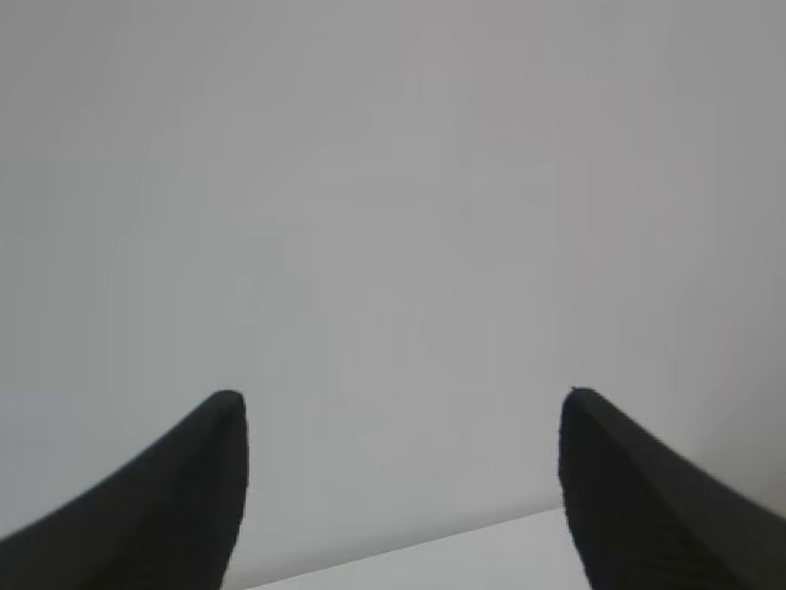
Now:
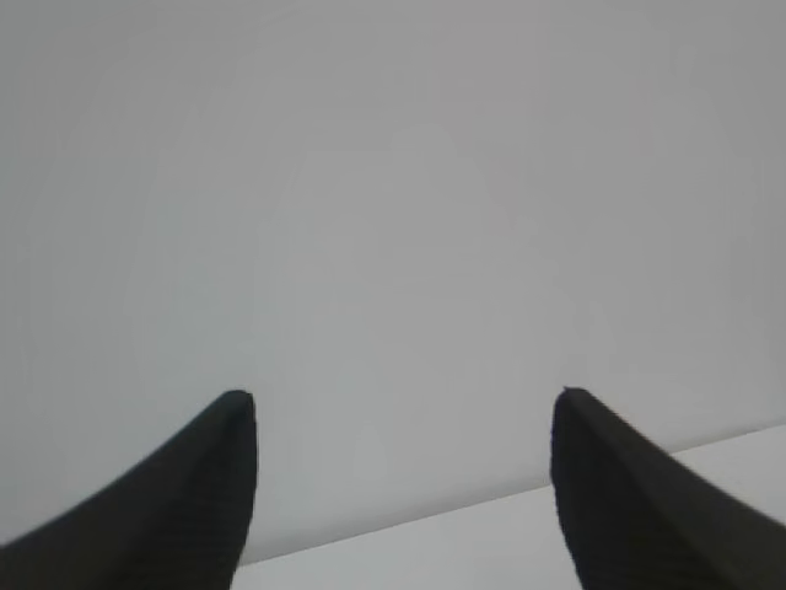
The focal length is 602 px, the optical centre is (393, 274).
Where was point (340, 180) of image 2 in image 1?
[222, 189]
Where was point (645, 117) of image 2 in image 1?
[557, 160]
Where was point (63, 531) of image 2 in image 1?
on the gripper
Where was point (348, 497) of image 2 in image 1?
hidden
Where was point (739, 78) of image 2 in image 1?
[650, 132]
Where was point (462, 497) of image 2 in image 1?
[337, 556]
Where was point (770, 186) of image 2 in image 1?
[671, 243]
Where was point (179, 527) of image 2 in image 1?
on the gripper
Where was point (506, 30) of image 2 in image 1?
[422, 48]
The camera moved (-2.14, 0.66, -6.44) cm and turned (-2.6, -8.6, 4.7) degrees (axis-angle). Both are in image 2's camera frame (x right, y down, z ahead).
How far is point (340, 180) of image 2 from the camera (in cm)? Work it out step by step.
Match in image 1: (222, 189)
Lens distortion: small
Without the rotation = (222, 189) rotated by (2.6, 8.6, -4.7) degrees = (308, 174)
Shift in x = 308 - 340 = -32 px
Pixels from centre = 308 - 393 = -85 px
Depth = (focal length × move right - pixels from centre × move ahead) / shift = (602 × (-2.14) - (-85) × (-6.44)) / (-32) = (-1288.28 - 547.4) / (-32) = -1835.68 / (-32) = 57.4 cm
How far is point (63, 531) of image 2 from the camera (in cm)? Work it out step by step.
Match in image 1: it moves with the camera, so can't triangulate
Estimated depth ≈ 7.3 cm
